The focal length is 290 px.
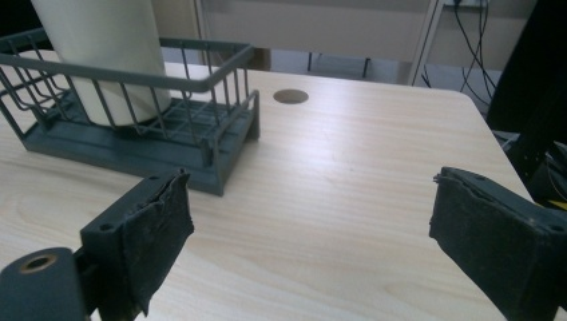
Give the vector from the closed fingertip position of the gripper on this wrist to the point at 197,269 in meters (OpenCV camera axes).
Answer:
(-0.068, 0.069, 0.087)

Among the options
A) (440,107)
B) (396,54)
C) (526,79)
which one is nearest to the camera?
(440,107)

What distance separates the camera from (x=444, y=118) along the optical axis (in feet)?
1.22

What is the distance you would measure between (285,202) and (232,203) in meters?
0.05

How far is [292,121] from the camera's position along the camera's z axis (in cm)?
35.8

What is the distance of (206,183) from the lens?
0.25 meters

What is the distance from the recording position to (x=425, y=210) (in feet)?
0.81

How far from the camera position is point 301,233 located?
22.5 centimetres

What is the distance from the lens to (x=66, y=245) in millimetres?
213

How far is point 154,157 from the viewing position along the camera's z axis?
271mm

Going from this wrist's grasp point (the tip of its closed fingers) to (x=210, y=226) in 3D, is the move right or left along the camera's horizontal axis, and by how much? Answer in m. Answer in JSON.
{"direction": "left", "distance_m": 0.066}

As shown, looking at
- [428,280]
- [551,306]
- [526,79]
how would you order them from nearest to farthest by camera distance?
1. [551,306]
2. [428,280]
3. [526,79]

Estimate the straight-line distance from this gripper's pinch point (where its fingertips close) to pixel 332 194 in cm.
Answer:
15.2

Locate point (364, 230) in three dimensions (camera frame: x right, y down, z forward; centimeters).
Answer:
(6.4, 5.5, 22.8)

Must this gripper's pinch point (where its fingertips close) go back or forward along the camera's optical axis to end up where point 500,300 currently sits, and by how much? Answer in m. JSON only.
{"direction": "back", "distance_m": 0.043}

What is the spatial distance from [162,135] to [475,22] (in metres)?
1.54

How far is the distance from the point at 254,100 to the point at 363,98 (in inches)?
7.42

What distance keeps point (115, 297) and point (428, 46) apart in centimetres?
165.8

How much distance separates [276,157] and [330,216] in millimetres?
91

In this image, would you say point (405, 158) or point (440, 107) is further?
point (440, 107)

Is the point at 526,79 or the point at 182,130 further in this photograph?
the point at 526,79

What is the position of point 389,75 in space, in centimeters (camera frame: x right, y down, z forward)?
(81.4, -64.5, 220.9)

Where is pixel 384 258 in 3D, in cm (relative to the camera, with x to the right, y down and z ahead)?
(7.3, 7.1, 20.8)

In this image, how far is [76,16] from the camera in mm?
201

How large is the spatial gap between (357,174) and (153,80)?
19.3cm

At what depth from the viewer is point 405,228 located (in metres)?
0.23
